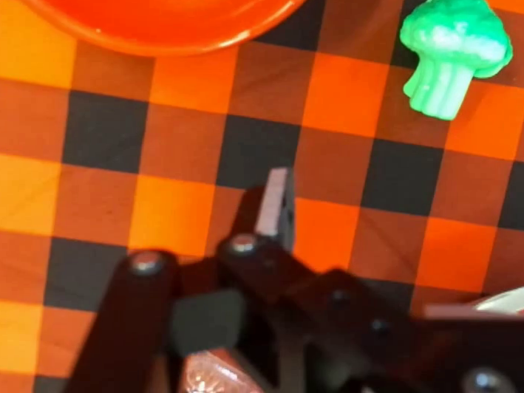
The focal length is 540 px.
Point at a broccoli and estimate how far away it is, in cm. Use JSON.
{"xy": [454, 35], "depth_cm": 24.1}
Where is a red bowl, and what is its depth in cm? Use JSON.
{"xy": [146, 15], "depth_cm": 25.8}
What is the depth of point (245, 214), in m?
0.135
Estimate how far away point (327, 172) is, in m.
0.307
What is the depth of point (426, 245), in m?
0.318
